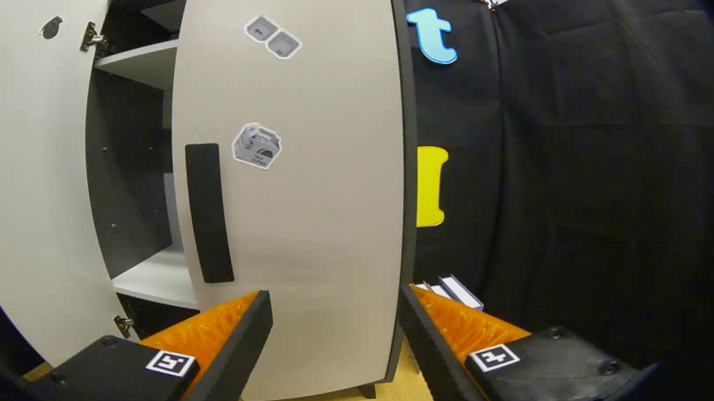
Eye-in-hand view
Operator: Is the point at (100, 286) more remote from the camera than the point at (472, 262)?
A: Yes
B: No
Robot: B
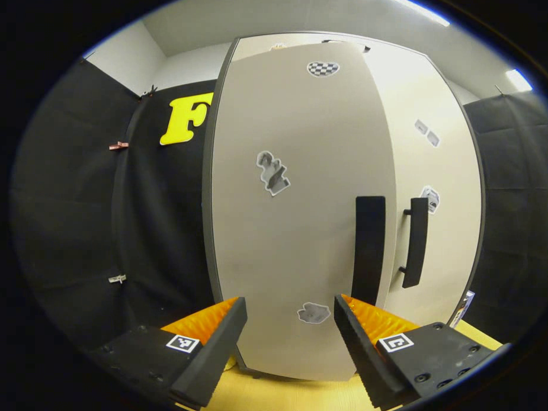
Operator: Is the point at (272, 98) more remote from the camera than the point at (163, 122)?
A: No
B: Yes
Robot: A
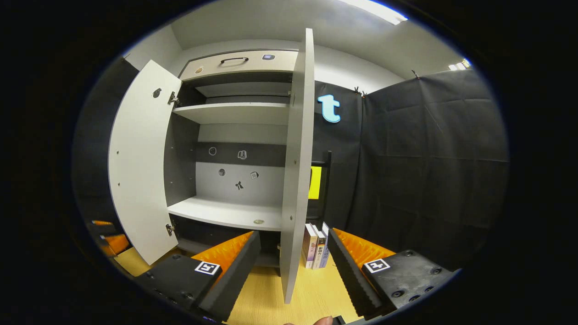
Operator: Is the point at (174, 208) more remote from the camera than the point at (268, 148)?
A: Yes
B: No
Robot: B
